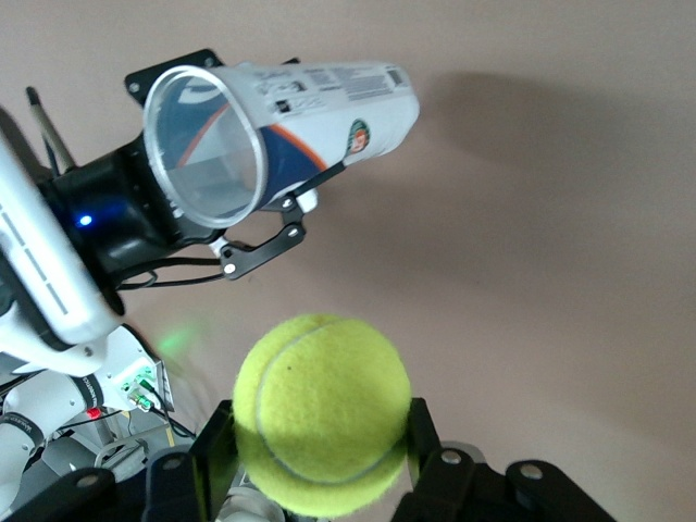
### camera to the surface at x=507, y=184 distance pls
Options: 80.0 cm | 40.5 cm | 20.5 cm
40.5 cm

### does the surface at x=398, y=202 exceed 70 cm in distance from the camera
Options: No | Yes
No

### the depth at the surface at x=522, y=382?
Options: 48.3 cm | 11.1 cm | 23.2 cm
48.3 cm

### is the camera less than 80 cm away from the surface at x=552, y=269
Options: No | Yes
Yes

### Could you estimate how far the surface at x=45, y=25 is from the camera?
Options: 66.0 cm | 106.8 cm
66.0 cm

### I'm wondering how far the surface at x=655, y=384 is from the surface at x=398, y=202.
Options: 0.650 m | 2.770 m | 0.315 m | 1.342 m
0.315 m

